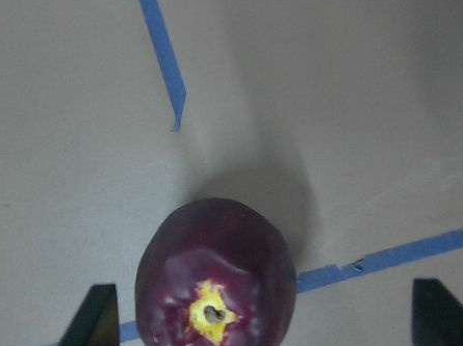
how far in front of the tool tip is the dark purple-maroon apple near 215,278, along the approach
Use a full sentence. The remaining forward travel before the fingers are even with the dark purple-maroon apple near 215,278 is 1.7 inches.
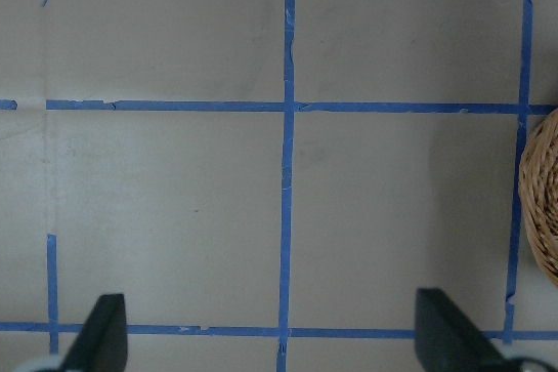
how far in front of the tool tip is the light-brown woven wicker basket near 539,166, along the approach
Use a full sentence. The remaining forward travel before the fingers are even with the light-brown woven wicker basket near 539,166 is 10.0 inches.
